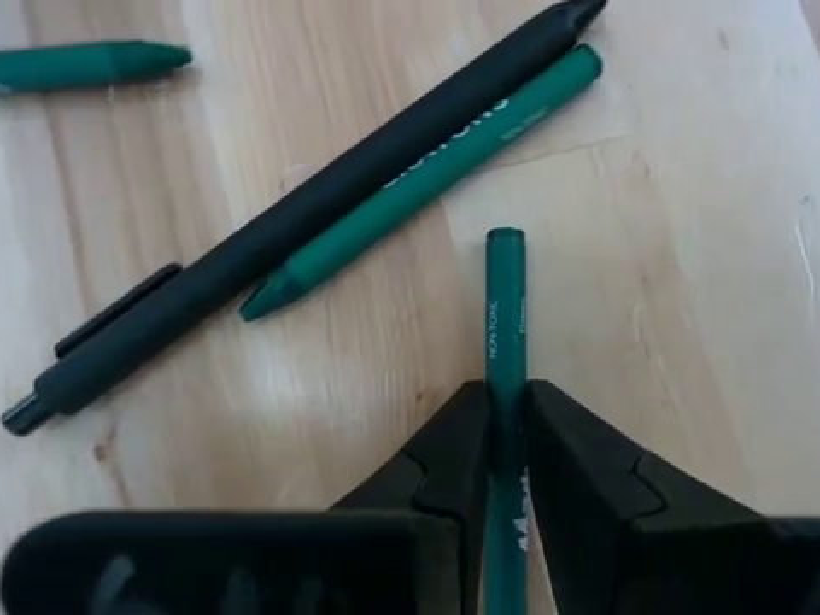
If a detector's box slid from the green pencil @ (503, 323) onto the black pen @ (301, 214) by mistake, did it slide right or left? left
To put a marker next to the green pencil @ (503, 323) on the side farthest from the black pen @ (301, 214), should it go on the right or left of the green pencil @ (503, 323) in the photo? right
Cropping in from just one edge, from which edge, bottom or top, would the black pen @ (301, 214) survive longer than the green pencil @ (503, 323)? bottom
